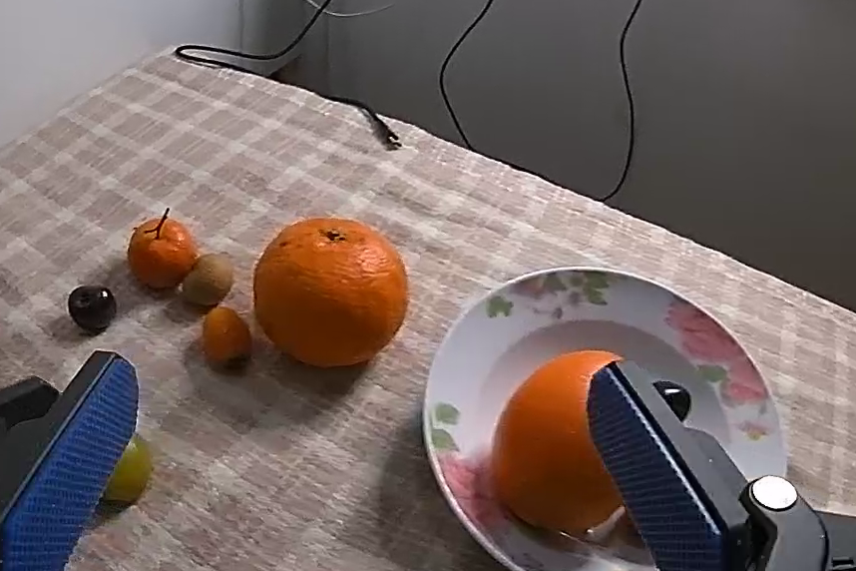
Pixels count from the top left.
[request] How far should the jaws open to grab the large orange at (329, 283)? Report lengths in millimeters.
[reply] 70mm
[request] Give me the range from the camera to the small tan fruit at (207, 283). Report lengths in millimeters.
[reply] 310mm
